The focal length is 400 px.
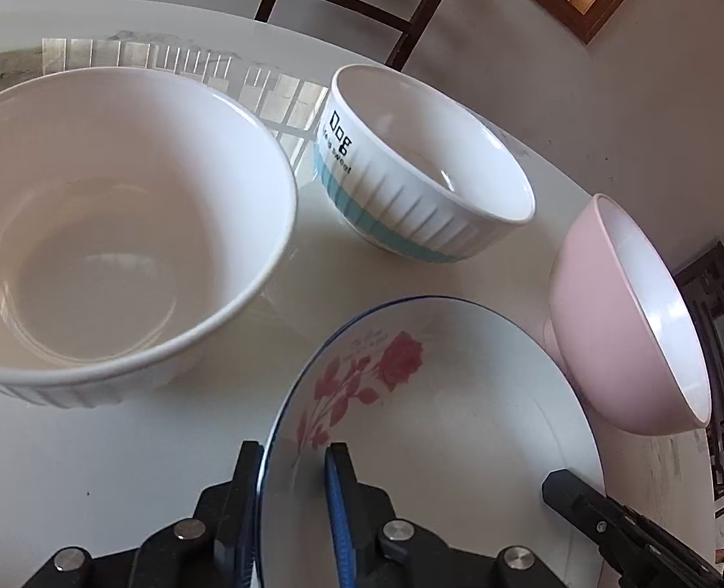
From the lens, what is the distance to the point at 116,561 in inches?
2.19

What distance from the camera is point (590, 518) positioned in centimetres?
13.5

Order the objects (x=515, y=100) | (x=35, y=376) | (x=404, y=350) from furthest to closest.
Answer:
(x=515, y=100) → (x=404, y=350) → (x=35, y=376)

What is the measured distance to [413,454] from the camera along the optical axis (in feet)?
0.49

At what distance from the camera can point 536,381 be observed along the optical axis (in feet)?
0.60

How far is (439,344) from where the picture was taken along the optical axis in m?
0.17

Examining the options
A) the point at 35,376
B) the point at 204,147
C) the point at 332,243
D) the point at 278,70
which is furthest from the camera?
the point at 278,70

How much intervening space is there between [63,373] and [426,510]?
0.14 metres

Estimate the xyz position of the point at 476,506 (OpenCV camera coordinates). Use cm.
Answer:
(5.4, 8.9, 15.0)

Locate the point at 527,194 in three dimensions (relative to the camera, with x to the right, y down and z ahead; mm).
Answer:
(89, -54, 194)

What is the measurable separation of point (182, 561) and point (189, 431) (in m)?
0.06

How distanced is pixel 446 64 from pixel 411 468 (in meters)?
1.04

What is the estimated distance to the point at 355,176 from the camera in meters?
0.16

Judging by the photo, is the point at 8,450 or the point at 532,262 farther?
the point at 532,262

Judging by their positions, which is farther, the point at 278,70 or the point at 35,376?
the point at 278,70

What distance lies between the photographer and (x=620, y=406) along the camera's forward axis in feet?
0.54

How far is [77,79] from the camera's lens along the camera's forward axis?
3.76 inches

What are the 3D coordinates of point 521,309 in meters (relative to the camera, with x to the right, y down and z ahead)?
(0.105, 0.008, 0.245)

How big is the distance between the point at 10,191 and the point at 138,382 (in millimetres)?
92

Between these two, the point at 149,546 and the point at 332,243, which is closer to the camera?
the point at 149,546

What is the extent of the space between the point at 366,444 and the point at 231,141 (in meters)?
0.12

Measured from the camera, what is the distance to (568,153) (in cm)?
114.5

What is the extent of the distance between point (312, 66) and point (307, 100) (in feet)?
0.25
